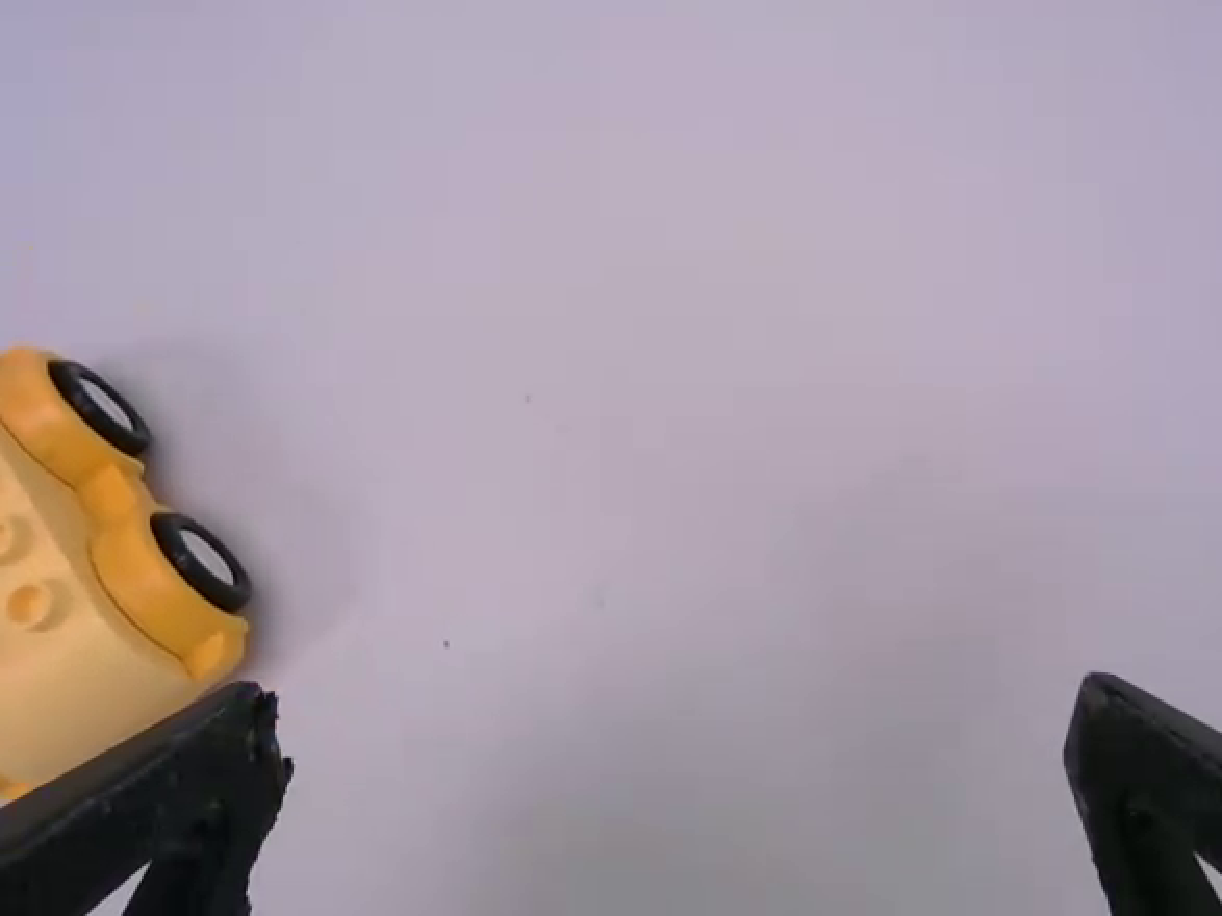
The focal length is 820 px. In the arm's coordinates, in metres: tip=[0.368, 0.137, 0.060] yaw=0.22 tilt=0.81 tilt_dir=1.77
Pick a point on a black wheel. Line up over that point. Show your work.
Black wheel: at (196, 552)
Spot straight below the gripper: (666, 726)
Error right in the image ≈ -0.104 m
Error up in the image ≈ 0.036 m
Image right, in the arm's axes = (cos(yaw), sin(yaw)) = (cos(0.22), sin(0.22)) = (0.976, 0.218)
Image up, in the arm's axes = (-sin(yaw), cos(yaw)) = (-0.218, 0.976)
Move = error right * image right + error up * image up = -0.104 * (0.976, 0.218) + 0.036 * (-0.218, 0.976) = (-0.109, 0.012) m
Goal = tip + move = (0.368, 0.137) + (-0.109, 0.012) = (0.259, 0.149) m
Length of the move = sqrt((-0.109)^2 + 0.012^2) = 0.110 m
Lined up already (within 0.02 m)? 0.110 >= 0.02, so no
